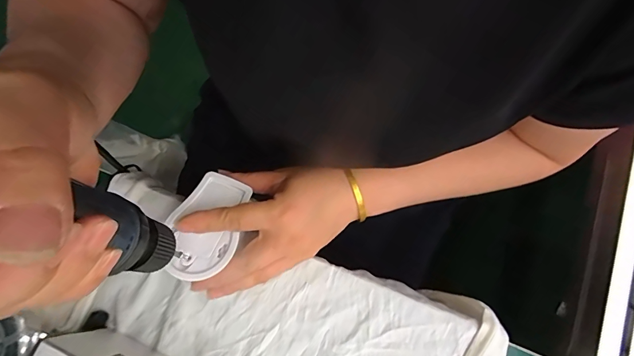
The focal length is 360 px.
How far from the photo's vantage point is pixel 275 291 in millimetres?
324

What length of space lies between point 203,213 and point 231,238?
0.098 ft

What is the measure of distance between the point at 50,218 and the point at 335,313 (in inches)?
10.20

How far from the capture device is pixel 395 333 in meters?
0.308

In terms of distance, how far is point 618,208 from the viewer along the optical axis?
33.0cm

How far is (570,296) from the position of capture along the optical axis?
0.353 m

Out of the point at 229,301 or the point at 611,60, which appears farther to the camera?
the point at 229,301

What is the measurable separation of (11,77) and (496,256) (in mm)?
534

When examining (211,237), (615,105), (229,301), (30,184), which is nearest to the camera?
(30,184)

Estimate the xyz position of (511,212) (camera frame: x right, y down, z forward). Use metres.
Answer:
(0.280, 0.049, 0.519)

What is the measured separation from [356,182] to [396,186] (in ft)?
0.130

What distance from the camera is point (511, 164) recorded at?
0.332 meters

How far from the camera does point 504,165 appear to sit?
0.330m

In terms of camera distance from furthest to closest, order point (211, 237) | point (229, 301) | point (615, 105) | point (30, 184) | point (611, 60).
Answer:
point (229, 301), point (211, 237), point (615, 105), point (611, 60), point (30, 184)

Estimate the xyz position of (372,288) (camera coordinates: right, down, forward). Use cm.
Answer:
(5.0, 9.9, 31.9)

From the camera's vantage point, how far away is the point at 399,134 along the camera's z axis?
24.3 centimetres

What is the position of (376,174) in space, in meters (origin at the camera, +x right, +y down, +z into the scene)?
(0.051, -0.003, 0.310)

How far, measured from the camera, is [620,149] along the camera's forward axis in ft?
1.160

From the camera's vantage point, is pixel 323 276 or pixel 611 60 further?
pixel 323 276

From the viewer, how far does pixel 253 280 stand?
30.1cm

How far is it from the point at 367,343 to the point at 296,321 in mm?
64

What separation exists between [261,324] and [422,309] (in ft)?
0.464

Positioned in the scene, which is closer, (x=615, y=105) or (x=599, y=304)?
(x=615, y=105)
